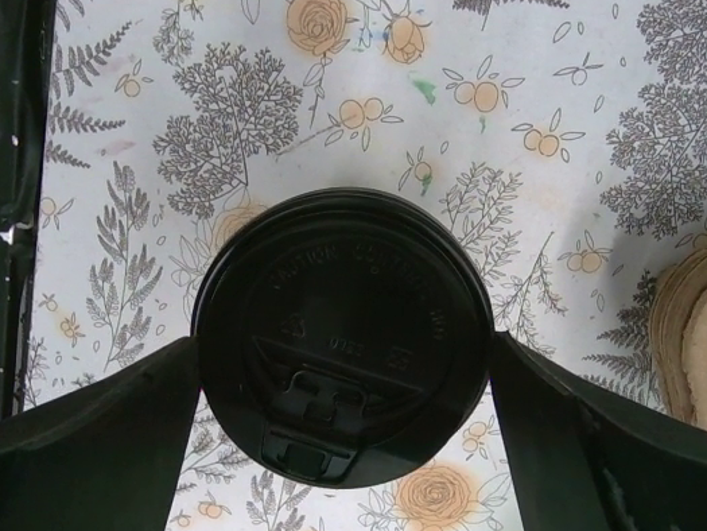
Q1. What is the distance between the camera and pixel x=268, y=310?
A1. About 15.0 cm

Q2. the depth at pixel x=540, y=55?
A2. About 23.5 cm

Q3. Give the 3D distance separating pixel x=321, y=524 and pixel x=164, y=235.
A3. About 18.6 cm

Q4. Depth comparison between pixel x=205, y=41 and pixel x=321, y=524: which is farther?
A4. Pixel x=321, y=524

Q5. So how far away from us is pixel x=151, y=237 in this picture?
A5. About 26.2 cm

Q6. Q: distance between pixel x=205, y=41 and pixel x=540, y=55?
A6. About 15.0 cm

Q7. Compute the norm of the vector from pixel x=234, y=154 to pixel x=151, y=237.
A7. About 6.0 cm

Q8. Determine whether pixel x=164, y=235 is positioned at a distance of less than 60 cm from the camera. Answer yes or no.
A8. Yes

